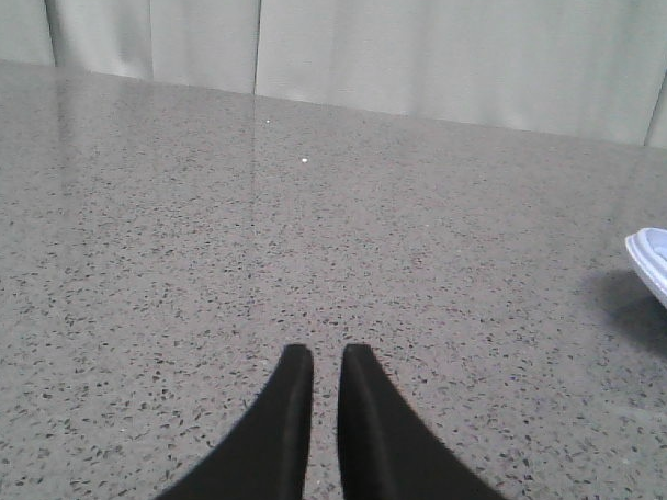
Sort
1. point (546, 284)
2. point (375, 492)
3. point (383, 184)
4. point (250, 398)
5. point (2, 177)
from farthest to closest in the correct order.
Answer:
point (383, 184) → point (2, 177) → point (546, 284) → point (250, 398) → point (375, 492)

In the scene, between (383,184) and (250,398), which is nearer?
(250,398)

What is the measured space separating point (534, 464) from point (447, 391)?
4.1cm

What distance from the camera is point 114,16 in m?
0.590

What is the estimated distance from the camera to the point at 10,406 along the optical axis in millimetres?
193

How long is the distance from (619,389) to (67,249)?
0.274 metres

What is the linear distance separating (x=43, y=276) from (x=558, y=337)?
0.823 ft

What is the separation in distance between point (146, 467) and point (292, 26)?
497mm

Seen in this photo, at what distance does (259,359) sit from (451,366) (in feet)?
0.273

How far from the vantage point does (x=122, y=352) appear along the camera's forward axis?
22.3 centimetres

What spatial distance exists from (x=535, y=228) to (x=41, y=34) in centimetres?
57.4

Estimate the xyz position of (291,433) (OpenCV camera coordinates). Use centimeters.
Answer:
(-0.6, 2.7, 8.0)

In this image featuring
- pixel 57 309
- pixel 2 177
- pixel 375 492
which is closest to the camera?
pixel 375 492

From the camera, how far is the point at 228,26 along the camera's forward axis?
576 mm

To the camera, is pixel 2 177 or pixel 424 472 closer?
pixel 424 472

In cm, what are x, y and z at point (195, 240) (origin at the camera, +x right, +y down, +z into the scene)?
(-7.9, -0.5, 30.9)

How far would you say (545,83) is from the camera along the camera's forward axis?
22.72 inches

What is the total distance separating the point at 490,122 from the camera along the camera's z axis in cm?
60.4

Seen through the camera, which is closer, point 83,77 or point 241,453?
point 241,453

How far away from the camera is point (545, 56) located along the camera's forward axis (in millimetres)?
564

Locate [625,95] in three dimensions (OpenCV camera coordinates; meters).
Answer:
(0.309, -0.163, 0.575)

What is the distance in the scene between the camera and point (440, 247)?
336 mm

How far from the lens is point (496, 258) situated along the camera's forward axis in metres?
0.331
